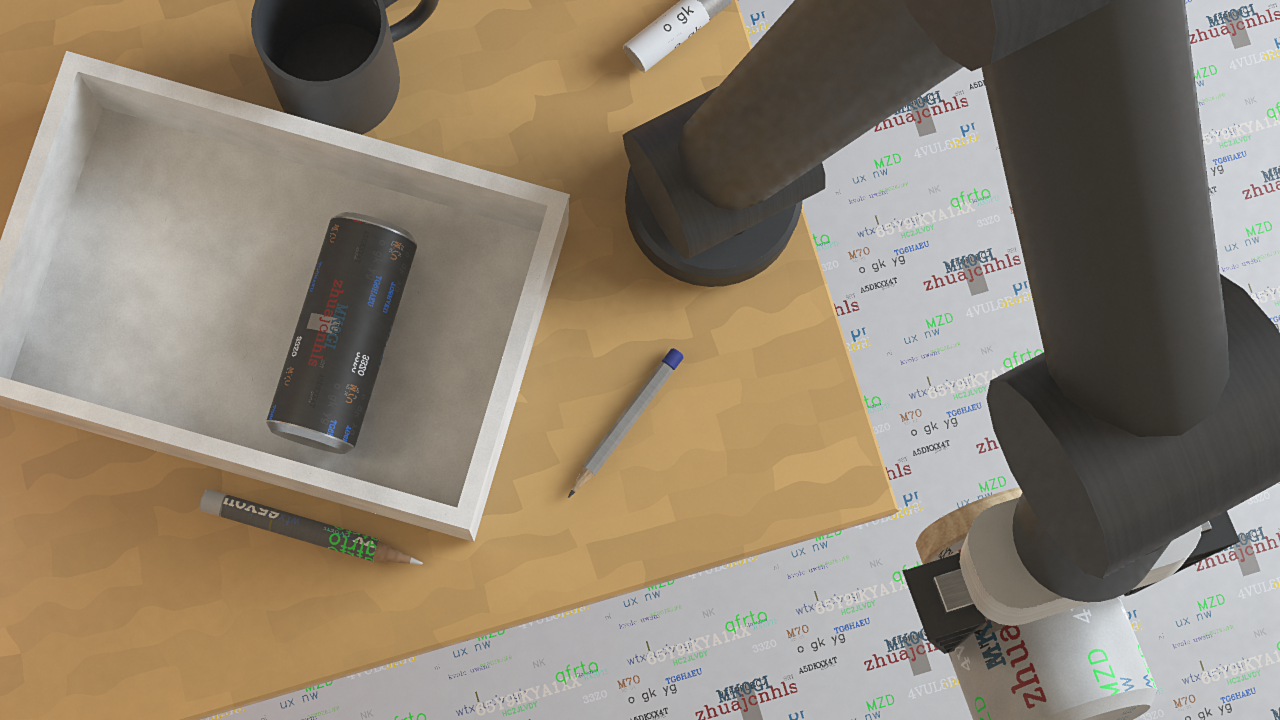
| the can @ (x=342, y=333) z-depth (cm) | 122 |
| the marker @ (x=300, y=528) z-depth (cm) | 124 |
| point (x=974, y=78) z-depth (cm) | 227 |
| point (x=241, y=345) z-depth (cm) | 127 |
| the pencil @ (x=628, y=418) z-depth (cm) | 126 |
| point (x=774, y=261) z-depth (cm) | 129 |
